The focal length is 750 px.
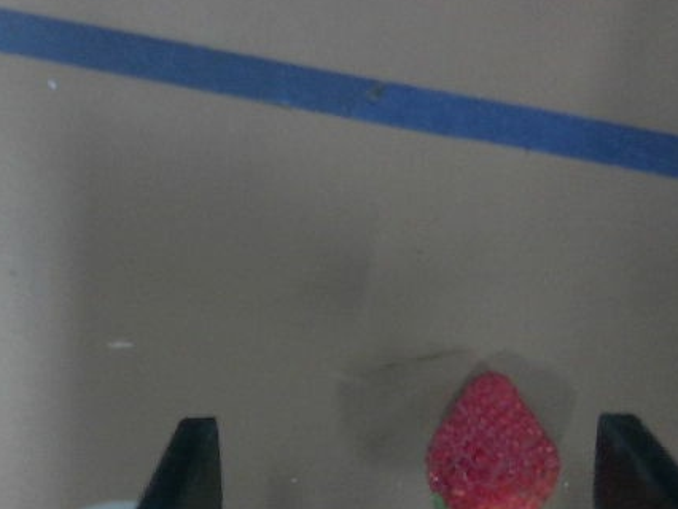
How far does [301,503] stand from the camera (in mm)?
204

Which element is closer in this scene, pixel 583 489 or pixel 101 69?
pixel 101 69

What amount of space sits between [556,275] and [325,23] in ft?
0.269

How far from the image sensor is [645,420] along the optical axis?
0.194m

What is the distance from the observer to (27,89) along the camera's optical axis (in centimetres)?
17.3

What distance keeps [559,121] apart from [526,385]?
68 millimetres

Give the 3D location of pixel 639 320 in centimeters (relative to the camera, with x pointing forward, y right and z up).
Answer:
(18.6, 7.6, -1.7)

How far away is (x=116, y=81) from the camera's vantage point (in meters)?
0.172

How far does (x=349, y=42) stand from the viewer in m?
0.168

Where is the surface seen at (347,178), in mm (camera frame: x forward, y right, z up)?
(177, 2, 18)

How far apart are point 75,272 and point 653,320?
14.5 centimetres

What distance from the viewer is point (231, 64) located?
0.558ft

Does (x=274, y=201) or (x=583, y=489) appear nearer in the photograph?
(x=274, y=201)

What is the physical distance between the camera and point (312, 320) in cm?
18.8

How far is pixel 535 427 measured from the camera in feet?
0.621

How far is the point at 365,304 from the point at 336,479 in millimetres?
52

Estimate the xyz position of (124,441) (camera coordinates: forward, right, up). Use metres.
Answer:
(0.200, -0.057, -0.050)

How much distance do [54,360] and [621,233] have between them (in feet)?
0.480

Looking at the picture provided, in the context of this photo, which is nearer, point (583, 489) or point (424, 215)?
point (424, 215)

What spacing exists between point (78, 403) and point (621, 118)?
0.154m

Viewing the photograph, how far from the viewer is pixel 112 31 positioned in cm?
16.9
